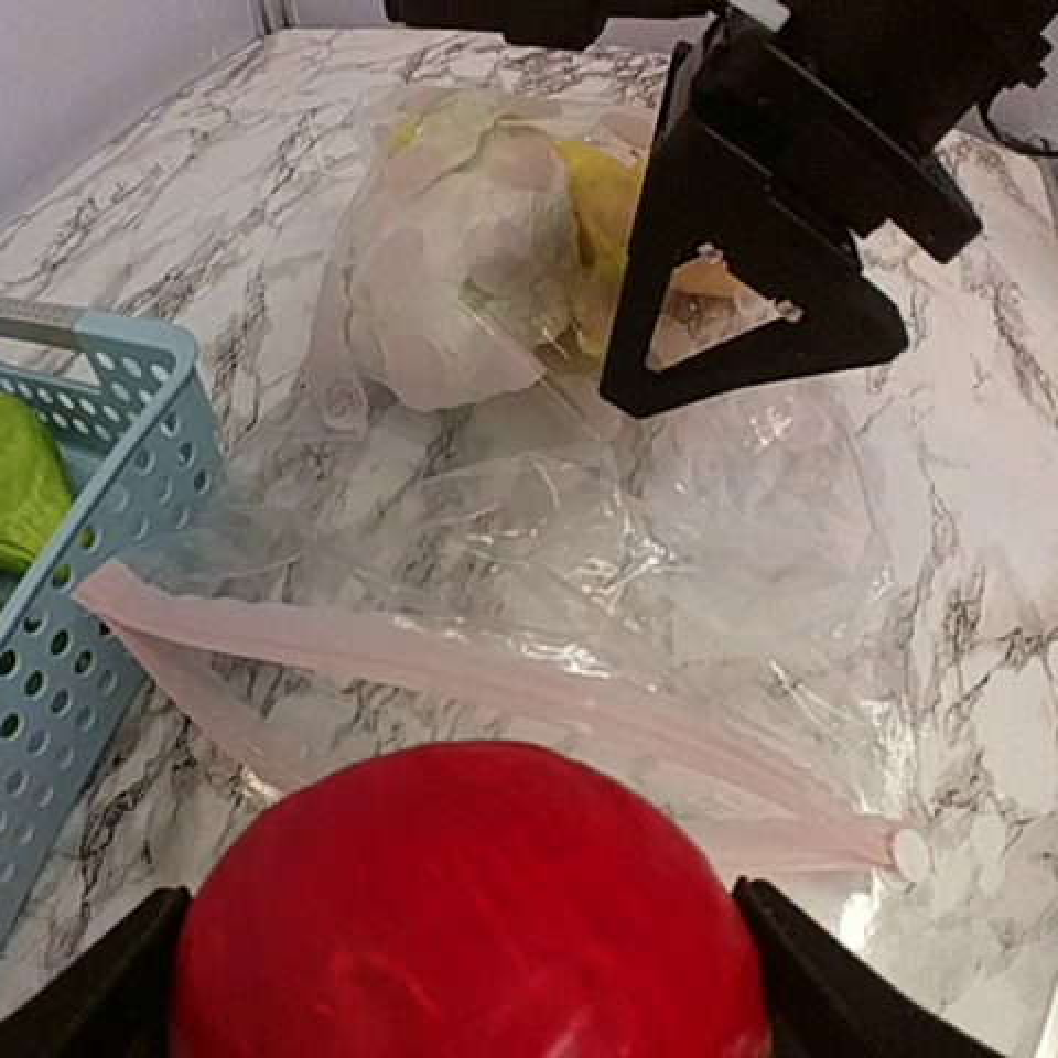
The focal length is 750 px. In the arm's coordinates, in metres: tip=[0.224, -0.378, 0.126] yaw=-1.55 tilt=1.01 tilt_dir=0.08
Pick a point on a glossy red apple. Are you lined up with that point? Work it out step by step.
Glossy red apple: at (474, 904)
Spot straight below the gripper: (461, 931)
Error right in the image ≈ 0.005 m
Error up in the image ≈ 0.000 m
Image right, in the arm's axes = (cos(yaw), sin(yaw)) = (cos(-1.55), sin(-1.55)) = (0.021, -1.000)
Image up, in the arm's axes = (-sin(yaw), cos(yaw)) = (1.000, 0.021)
Move = error right × image right + error up × image up = 0.005 × (0.021, -1.000) + 0.000 × (1.000, 0.021) = (0.000, -0.005) m
Goal = tip + move = (0.224, -0.378) + (0.000, -0.005) = (0.224, -0.383) m
Length of the move = √(0.000² + (-0.005)²) = 0.005 m
Lined up (within 0.02 m)? 0.005 < 0.02, so yes
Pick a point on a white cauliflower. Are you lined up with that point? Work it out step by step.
White cauliflower: at (452, 265)
Spot straight below the gripper: (461, 931)
Error right in the image ≈ -0.004 m
Error up in the image ≈ 0.203 m
Image right, in the arm's axes = (cos(yaw), sin(yaw)) = (cos(-1.55), sin(-1.55)) = (0.021, -1.000)
Image up, in the arm's axes = (-sin(yaw), cos(yaw)) = (1.000, 0.021)
Move = error right × image right + error up × image up = -0.004 × (0.021, -1.000) + 0.203 × (1.000, 0.021) = (0.203, 0.008) m
Goal = tip + move = (0.224, -0.378) + (0.203, 0.008) = (0.427, -0.370) m
Length of the move = √(0.203² + 0.008²) = 0.203 m
Lined up (within 0.02 m)? 0.203 ≥ 0.02, so no
